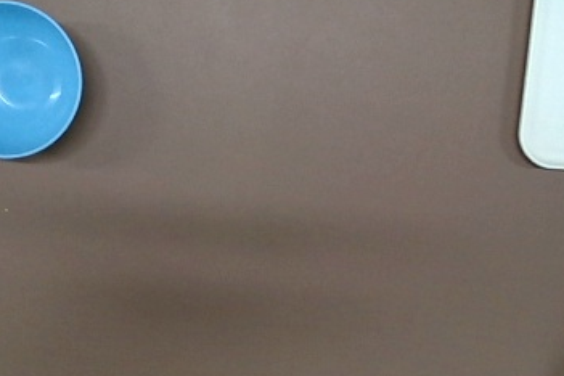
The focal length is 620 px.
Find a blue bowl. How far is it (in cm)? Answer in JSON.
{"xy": [0, 66], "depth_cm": 56.4}
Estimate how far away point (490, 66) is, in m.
0.577
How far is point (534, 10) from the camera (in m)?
0.568
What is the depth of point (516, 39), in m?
0.574
